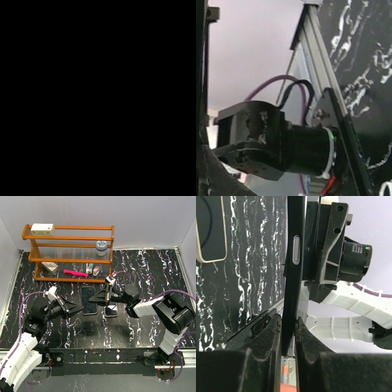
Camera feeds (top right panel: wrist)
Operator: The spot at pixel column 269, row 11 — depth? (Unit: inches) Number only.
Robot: 28.1
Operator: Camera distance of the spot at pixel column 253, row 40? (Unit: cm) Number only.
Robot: 74.8
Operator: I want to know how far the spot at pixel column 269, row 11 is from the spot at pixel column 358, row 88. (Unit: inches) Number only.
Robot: 11.8
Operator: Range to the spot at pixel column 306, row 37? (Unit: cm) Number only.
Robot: 70.9
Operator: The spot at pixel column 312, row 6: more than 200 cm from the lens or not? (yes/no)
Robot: no
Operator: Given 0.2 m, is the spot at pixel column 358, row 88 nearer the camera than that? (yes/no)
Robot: no
